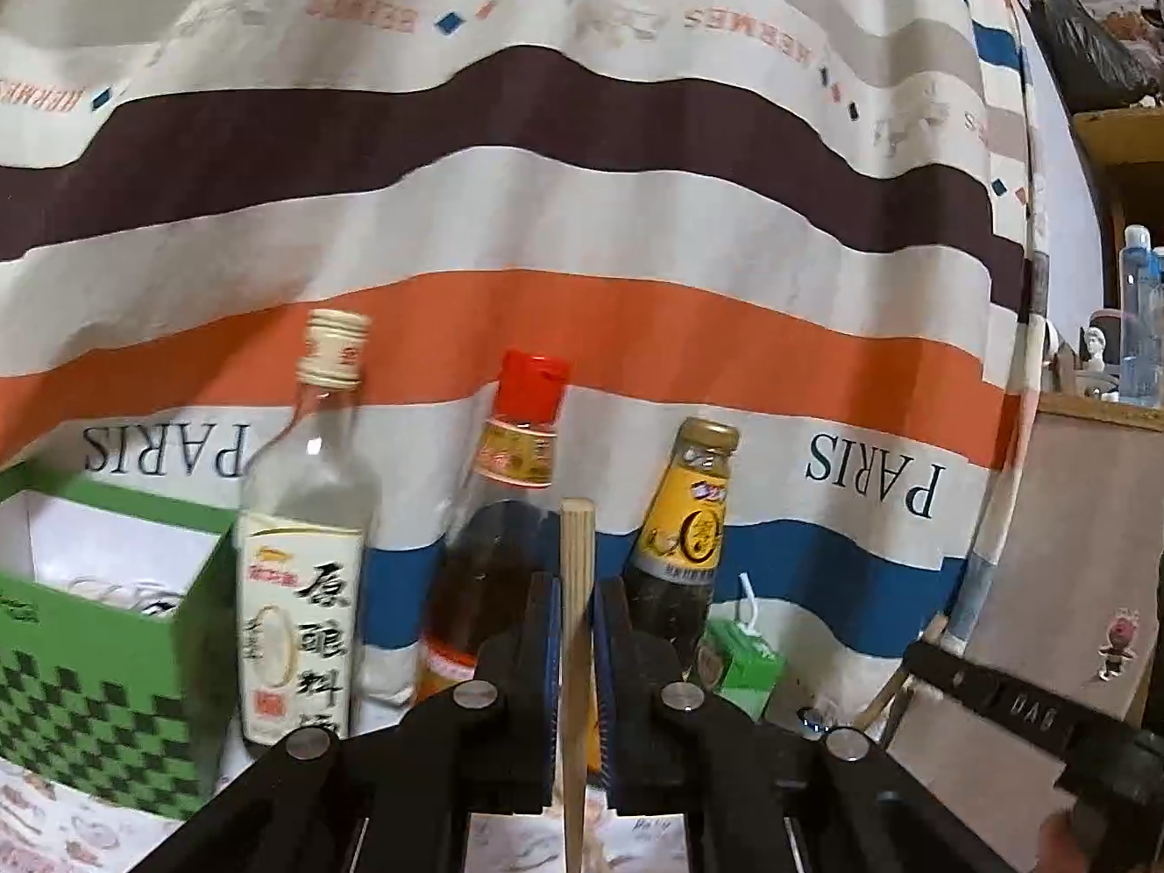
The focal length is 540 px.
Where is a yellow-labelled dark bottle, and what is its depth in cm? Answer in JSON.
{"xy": [671, 568], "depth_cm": 28.8}
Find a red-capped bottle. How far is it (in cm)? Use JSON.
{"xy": [496, 528], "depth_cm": 26.7}
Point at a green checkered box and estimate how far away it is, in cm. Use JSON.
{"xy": [141, 714], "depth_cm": 15.7}
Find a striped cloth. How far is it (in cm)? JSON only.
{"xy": [692, 132], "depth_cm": 25.9}
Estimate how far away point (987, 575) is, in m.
0.321
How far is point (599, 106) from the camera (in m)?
0.267
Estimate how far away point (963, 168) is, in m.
0.255
